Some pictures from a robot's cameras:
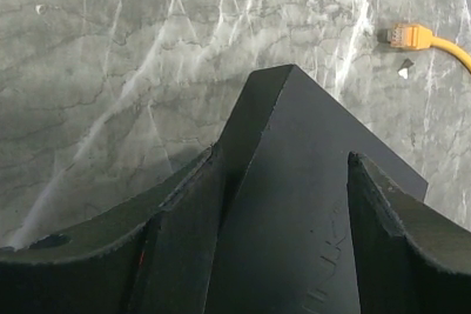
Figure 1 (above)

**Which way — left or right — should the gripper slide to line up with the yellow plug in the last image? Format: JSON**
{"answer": "right"}

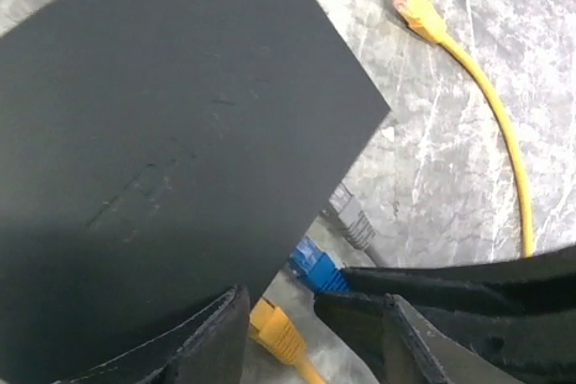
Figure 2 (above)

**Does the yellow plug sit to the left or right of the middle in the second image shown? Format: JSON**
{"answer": "right"}

